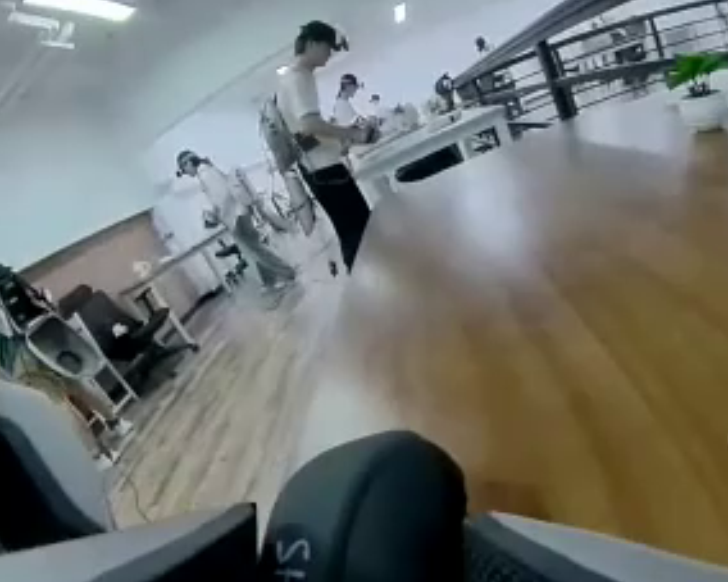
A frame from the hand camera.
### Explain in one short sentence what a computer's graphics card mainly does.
A graphics card mainly renders the images shown on the screen.

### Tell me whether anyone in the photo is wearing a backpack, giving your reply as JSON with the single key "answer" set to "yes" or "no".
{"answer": "yes"}

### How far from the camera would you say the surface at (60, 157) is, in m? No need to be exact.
~3.4 m

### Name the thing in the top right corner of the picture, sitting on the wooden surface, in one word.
Plant

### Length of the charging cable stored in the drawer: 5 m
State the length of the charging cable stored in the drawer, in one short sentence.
The charging cable stored in the drawer is 5 m long.

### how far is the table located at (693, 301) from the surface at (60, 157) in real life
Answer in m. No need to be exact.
~4.9 m

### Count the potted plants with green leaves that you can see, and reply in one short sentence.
There is one potted plant with green leaves.

